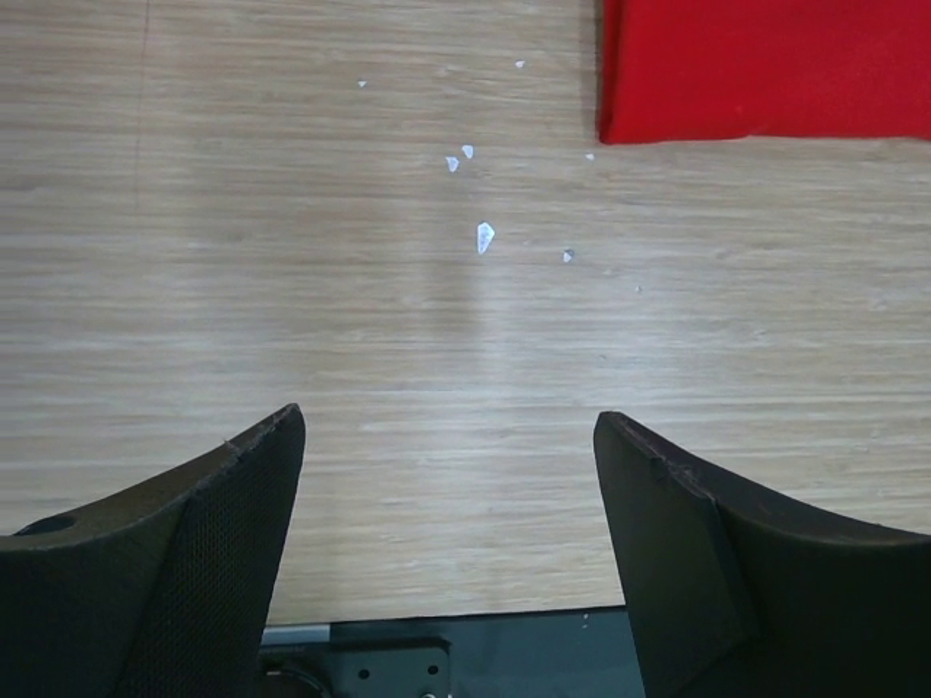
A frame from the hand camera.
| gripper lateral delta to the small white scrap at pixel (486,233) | 15 millimeters right |
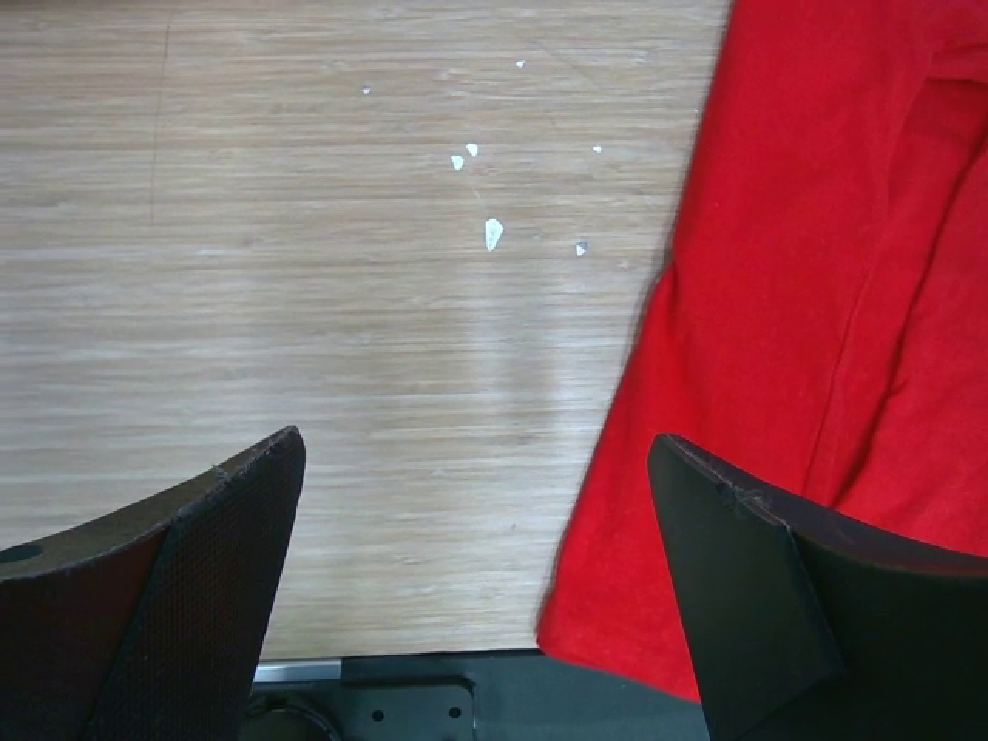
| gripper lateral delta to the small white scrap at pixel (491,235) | 3 millimeters right |
